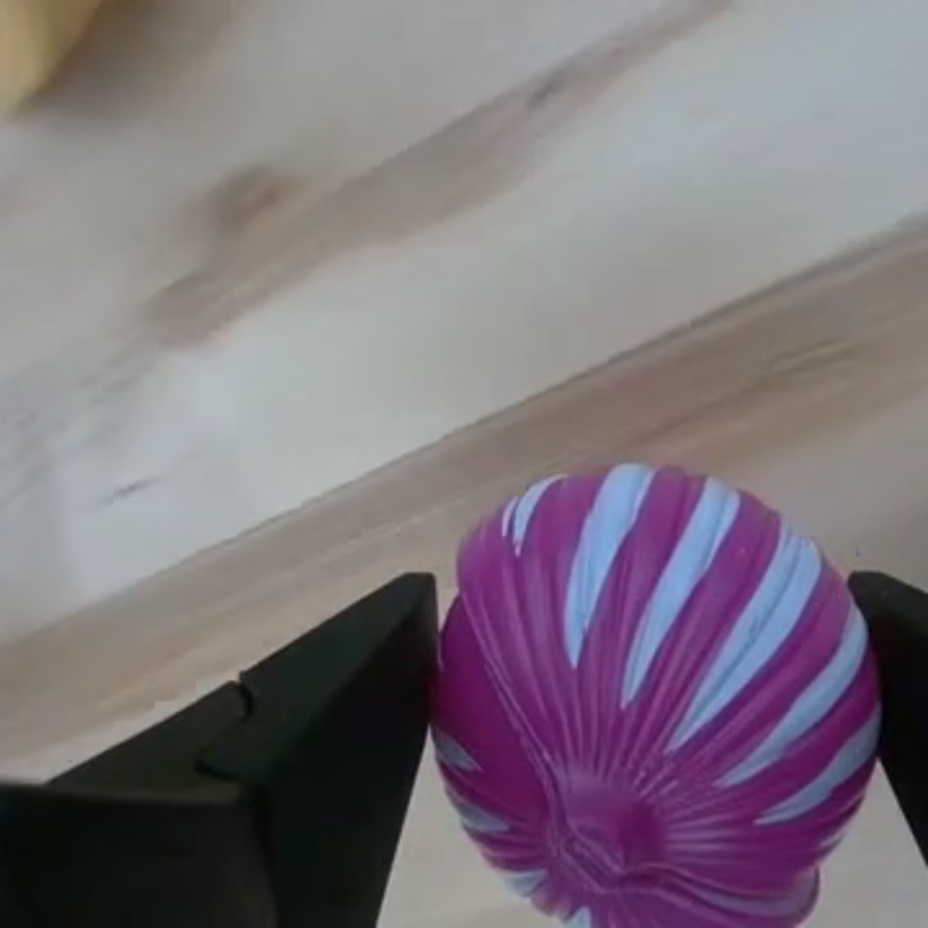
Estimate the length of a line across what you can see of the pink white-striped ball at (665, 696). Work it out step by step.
True span ~ 4.7 cm
Edge pixels: (436, 696), (877, 696)
Span in the image = 877 - 436 = 441 px
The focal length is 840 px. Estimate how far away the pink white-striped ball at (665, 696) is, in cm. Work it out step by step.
Distance from the camera = focal length * true span / span in the image = 840 * 4.7 / 441 = 9.0 cm
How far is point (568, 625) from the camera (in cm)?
8.5
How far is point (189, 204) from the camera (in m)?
0.15
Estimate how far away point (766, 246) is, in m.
0.14
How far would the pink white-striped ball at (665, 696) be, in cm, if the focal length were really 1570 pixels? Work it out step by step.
Distance from the camera = focal length * true span / span in the image = 1570 * 4.7 / 441 = 16.7 cm
